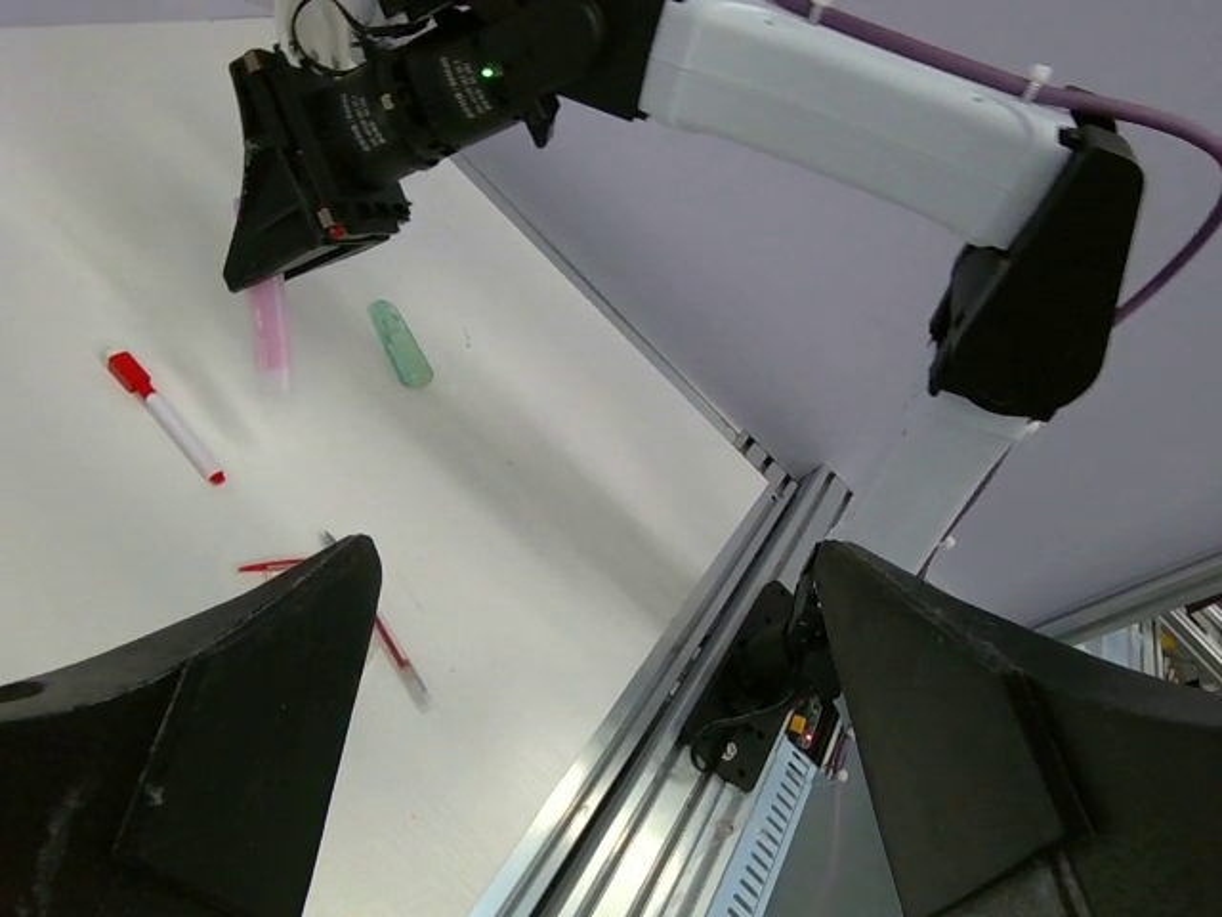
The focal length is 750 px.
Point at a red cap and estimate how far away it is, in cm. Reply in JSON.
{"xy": [125, 367], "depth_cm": 47.1}
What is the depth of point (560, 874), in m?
0.464
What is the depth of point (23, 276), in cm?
47.8
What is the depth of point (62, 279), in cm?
48.9
